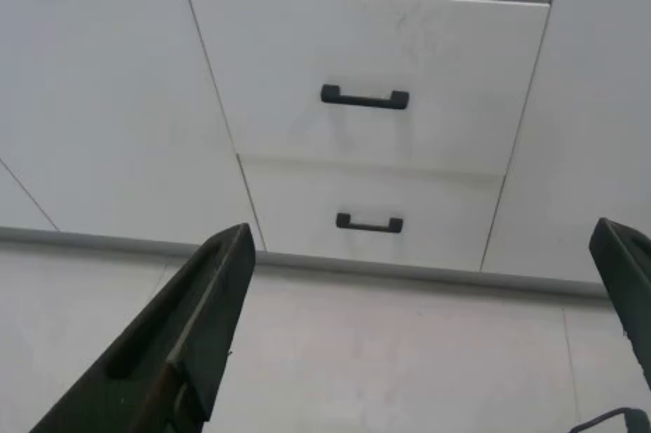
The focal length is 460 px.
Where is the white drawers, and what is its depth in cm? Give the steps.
Position in the image: (437, 128)
Edge pixels: (233, 134), (514, 134)
Size in the image = 514 - 233 = 281 px
True size ≈ 36.2 cm
Distance from the camera = focal length * true size / size in the image = 460 * 36.2 / 281 = 59.3 cm
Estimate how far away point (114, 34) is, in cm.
51.8
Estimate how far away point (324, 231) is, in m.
0.736
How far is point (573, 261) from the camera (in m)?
0.735
